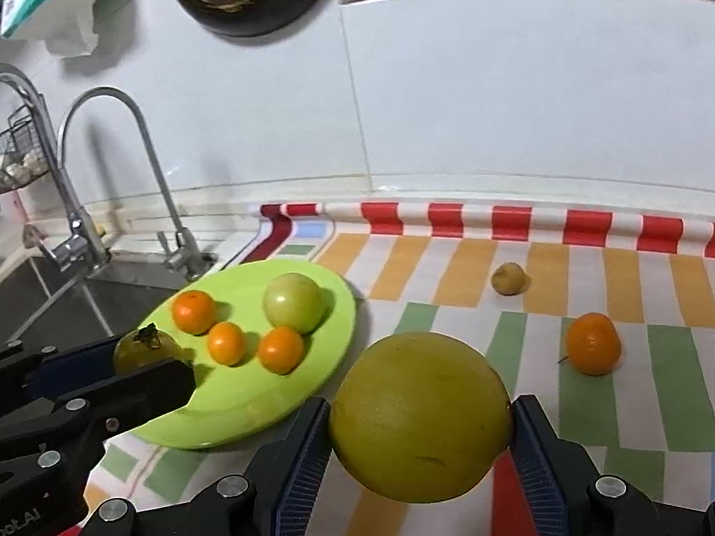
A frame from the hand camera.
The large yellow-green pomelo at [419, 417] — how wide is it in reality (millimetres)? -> 45 mm
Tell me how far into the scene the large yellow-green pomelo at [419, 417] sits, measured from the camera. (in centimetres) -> 9.8 cm
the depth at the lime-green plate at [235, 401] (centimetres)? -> 27.7 cm
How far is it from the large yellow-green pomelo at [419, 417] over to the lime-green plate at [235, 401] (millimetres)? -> 227 mm
